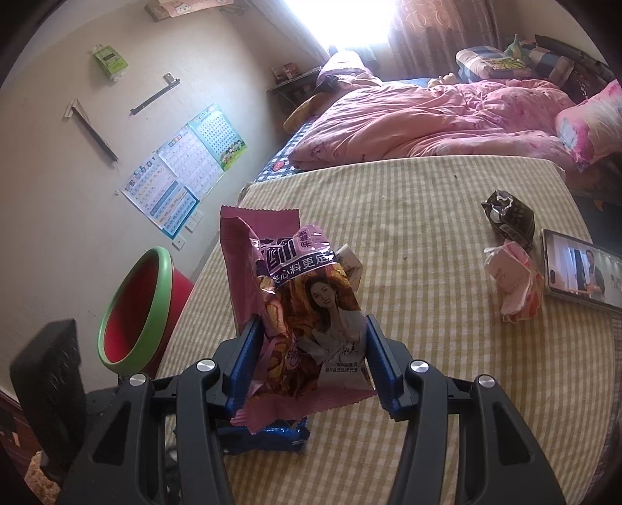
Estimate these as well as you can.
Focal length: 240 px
Measured from the camera, is the tabletop seen at [447, 218] farther than the wall seen at [183, 167]?
=> No
Give the depth of the flat packet seen at [268, 443] relative to the camera. I need it in meters.
=> 0.151 m, roughly.
Report the point-to-point distance between the flat packet seen at [268, 443] and the bin seen at [132, 311]. I need it in meters.
=> The distance is about 0.455 m.
How much more depth does the point at [224, 186] have than the snack bag seen at [299, 311] (meters)?
=> Around 1.837 m deeper.
Compute the norm of the vector from the snack bag seen at [299, 311] to the carton seen at [509, 218]. I need it in meters.
=> They're about 0.199 m apart.
Which of these two is further from the camera: the bed seen at [428, 124], the point at [397, 221]?
=> Probably the bed seen at [428, 124].
